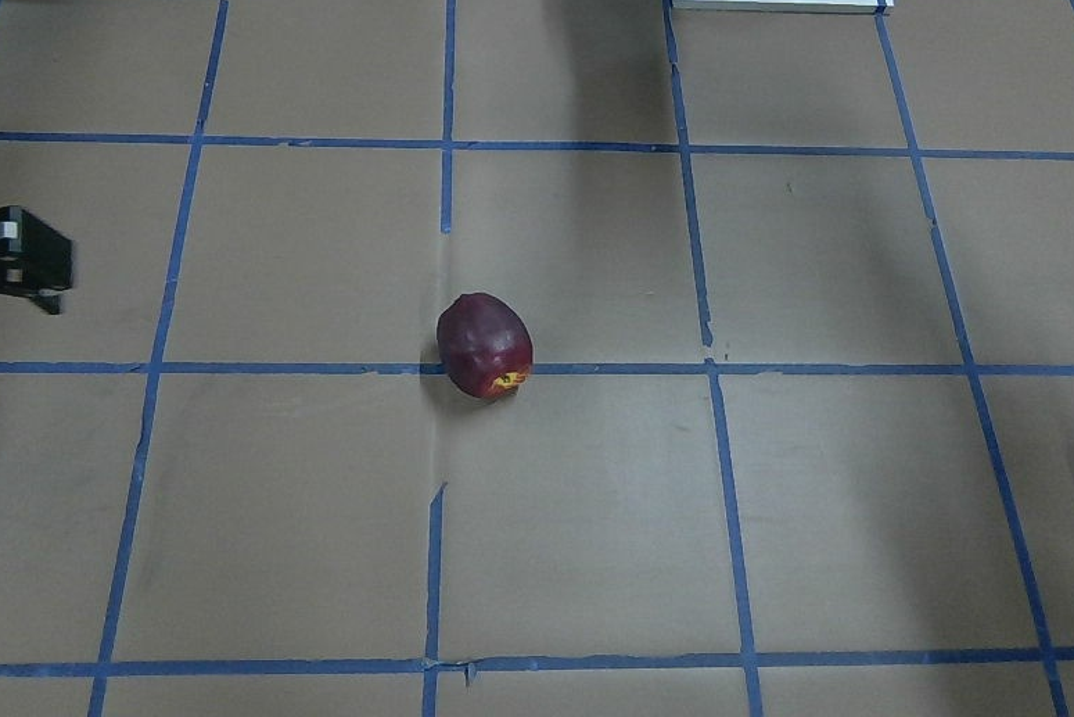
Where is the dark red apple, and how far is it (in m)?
(485, 347), 0.793 m
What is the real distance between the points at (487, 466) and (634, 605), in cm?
16.0
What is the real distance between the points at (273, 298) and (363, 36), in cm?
31.6
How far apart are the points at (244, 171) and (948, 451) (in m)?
0.695
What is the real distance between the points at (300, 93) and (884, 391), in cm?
63.6
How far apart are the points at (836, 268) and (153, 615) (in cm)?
66.3
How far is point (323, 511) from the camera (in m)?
0.787
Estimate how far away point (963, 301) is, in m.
0.906
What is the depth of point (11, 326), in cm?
85.7
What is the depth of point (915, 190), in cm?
97.1
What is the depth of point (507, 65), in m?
1.029
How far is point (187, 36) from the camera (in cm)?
103.0
